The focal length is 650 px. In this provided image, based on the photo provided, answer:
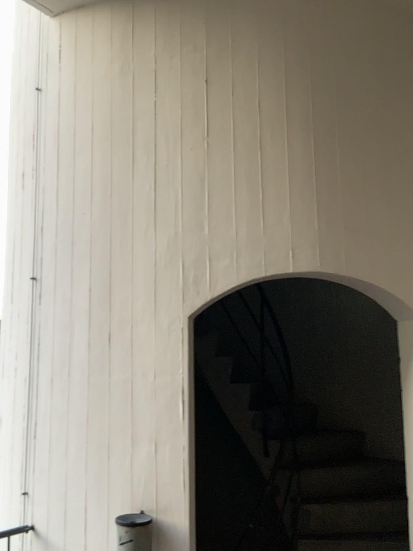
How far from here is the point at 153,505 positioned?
2.78 metres

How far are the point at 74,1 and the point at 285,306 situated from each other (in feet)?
8.54

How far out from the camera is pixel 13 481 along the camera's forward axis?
10.5ft

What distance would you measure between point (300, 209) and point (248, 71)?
69cm

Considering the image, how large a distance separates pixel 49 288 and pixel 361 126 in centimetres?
169

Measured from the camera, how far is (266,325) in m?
4.61

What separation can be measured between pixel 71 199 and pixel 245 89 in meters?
0.99

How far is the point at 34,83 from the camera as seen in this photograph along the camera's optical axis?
3534mm

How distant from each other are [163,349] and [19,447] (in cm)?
97

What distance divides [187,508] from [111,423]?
0.50 metres

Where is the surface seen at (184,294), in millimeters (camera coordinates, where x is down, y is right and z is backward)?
(84, -97, -2883)

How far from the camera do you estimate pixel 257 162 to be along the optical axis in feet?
9.70

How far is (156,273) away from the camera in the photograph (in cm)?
294

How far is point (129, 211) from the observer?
9.95 feet

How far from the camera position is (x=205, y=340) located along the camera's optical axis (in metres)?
4.66

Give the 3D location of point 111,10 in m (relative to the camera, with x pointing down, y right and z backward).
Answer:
(-1.32, -0.47, -3.23)

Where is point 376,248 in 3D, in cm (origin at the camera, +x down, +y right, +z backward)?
(-12, 77, -303)

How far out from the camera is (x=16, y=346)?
11.2 ft
